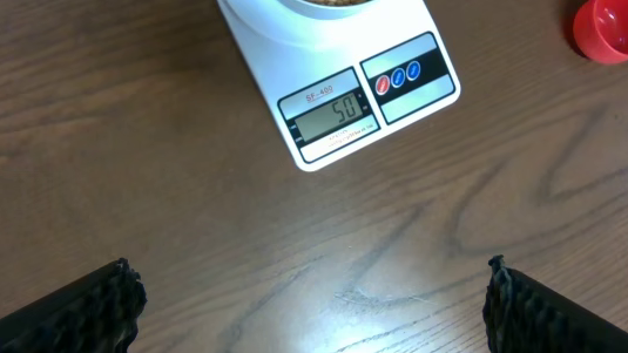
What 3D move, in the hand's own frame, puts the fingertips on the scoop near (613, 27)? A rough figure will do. It needs 27 centimetres right, 3 centimetres up and 29 centimetres forward.
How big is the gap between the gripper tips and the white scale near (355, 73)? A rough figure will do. Around 23 centimetres to the white scale.
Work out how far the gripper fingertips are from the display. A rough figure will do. 22 centimetres from the fingertips.
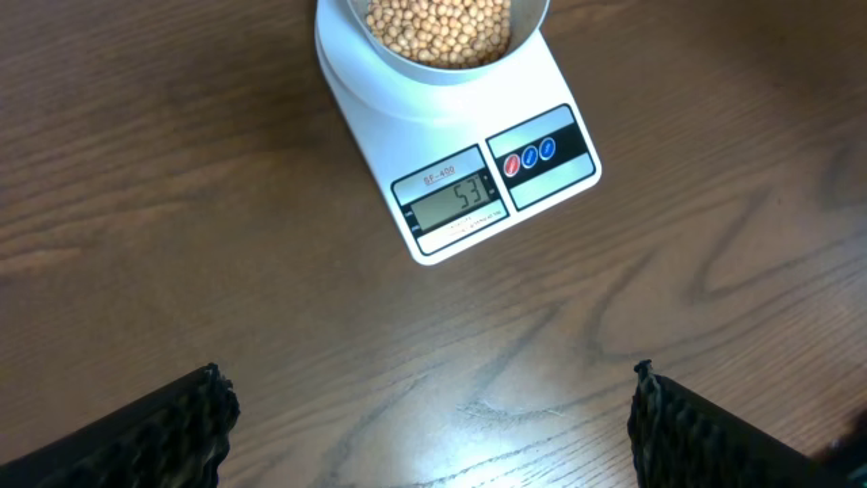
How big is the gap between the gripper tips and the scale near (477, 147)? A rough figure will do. Around 23 centimetres to the scale.
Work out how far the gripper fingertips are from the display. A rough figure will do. 22 centimetres from the fingertips.
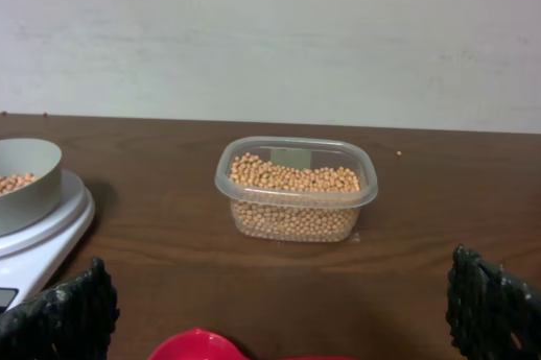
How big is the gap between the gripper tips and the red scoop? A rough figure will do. Around 16 centimetres to the red scoop.
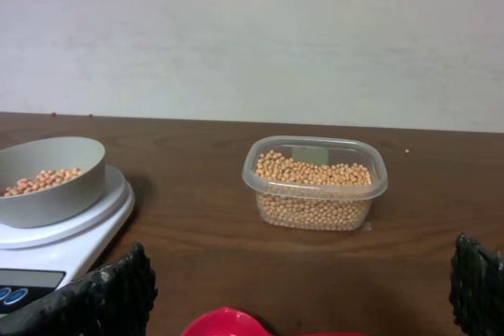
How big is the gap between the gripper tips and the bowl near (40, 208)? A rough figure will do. Around 29 centimetres to the bowl near (40, 208).
